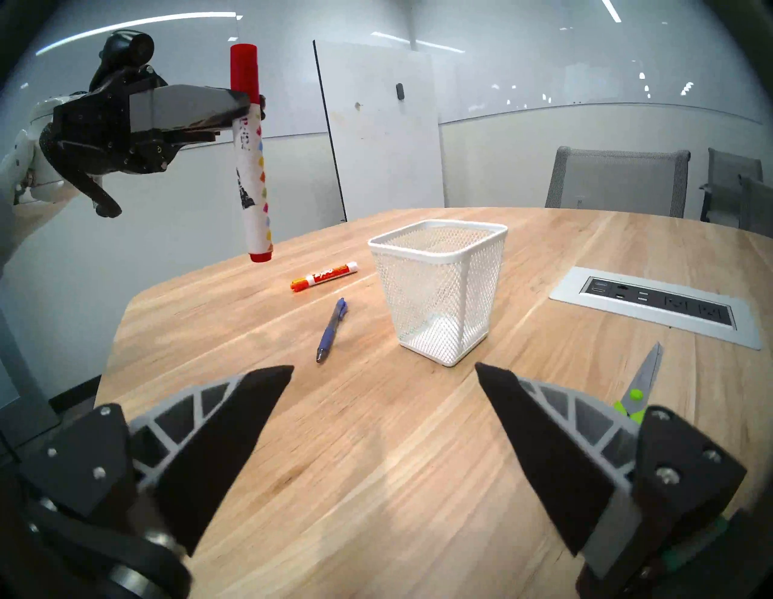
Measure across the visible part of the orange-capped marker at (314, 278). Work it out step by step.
Real size ≈ 12.0 cm
Endpoints: (290, 287), (357, 265)
Size in the image = √((357 − 290)² + (287 − 265)²) = 71 px
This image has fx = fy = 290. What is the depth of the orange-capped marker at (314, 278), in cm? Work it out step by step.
Distance = focal length × real size / size in the image = 290 × 12.0 / 71 = 49.0 cm
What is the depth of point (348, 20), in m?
2.054
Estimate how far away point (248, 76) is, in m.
0.152
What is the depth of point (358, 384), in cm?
25.5
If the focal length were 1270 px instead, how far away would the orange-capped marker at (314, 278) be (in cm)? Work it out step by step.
Distance = focal length × real size / size in the image = 1270 × 12.0 / 71 = 214.6 cm
